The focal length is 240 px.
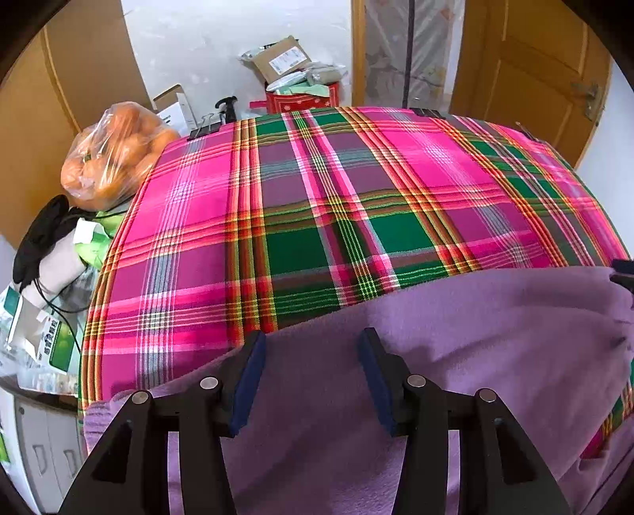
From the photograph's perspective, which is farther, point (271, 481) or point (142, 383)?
point (142, 383)

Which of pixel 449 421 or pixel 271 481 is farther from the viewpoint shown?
pixel 271 481

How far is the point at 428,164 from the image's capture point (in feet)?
0.693

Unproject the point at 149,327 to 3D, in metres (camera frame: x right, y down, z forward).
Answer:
(-0.115, 0.037, 0.138)

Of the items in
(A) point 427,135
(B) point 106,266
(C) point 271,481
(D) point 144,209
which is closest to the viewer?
(C) point 271,481

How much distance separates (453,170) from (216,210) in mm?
232

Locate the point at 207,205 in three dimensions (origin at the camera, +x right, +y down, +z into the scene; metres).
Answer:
(-0.095, -0.060, 0.195)

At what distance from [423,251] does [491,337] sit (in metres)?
0.074

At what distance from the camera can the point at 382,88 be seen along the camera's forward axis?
1147 millimetres

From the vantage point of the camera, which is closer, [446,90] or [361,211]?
[361,211]

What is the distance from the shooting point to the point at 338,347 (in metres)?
0.118

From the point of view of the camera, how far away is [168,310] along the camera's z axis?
14.4 centimetres

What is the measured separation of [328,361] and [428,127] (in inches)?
12.19

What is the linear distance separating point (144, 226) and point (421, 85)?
5.729ft

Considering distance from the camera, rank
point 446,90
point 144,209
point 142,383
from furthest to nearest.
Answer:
point 446,90
point 144,209
point 142,383

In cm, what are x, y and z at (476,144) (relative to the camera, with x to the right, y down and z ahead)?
(21.5, -17.1, 24.1)

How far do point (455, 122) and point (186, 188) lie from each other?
38.1 cm

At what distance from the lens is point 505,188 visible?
0.635 feet

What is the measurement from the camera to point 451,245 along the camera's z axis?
0.517ft

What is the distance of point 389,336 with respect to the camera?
0.120 metres

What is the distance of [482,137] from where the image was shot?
0.256 m

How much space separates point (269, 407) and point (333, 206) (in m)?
0.144

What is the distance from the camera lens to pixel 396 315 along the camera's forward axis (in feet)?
0.408
